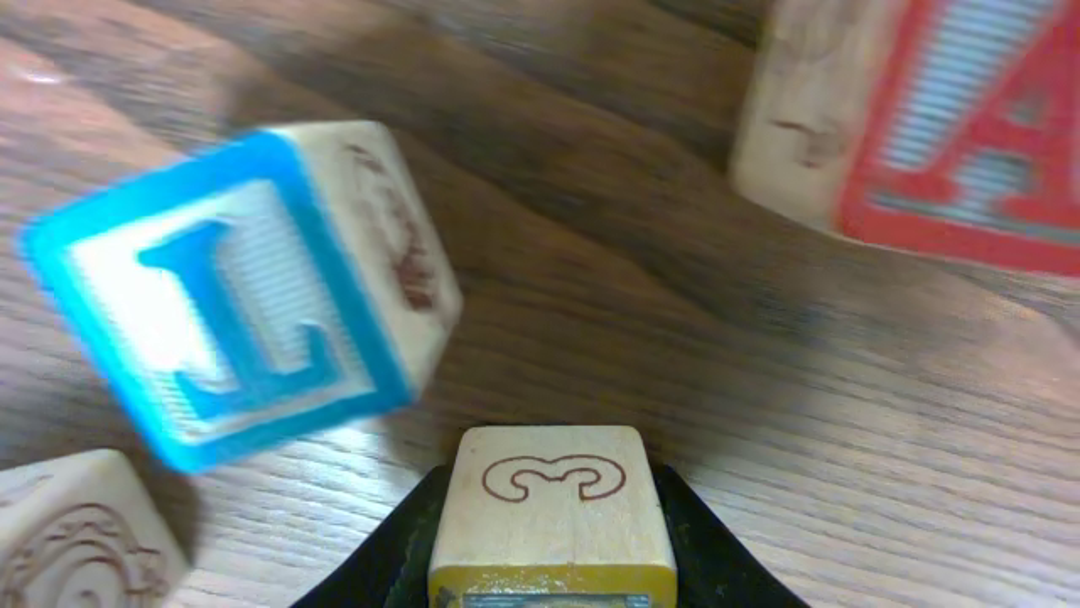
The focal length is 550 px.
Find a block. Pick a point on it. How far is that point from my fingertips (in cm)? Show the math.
Where the fingertips would meet: pixel (538, 498), depth ≈ 9.5 cm
Block: pixel (245, 272), depth ≈ 5.3 cm
Forward = object depth - fingertip depth = 5.3 - 9.5 = -4.2 cm
Right of the fingertips ≈ -2.8 cm
Down from the fingertips ≈ -3.7 cm
Distance = sqrt(forward^2 + right^2 + down^2) = sqrt((-4.2)^2 + (-2.8)^2 + (-3.7)^2) = 6.3 cm
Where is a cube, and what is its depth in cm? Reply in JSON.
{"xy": [91, 554], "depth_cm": 8.6}
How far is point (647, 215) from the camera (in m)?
0.081
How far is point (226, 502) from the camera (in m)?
0.099
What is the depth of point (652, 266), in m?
0.083
